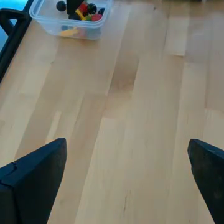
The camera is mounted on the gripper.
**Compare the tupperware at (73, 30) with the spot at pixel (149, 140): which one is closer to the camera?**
spot at pixel (149, 140)

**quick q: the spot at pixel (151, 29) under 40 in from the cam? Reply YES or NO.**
YES.

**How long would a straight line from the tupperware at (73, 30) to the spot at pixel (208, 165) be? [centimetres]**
42.7

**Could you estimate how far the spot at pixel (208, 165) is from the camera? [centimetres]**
8.7

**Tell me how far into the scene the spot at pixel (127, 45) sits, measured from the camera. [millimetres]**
460

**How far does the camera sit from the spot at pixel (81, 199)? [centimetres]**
33.5

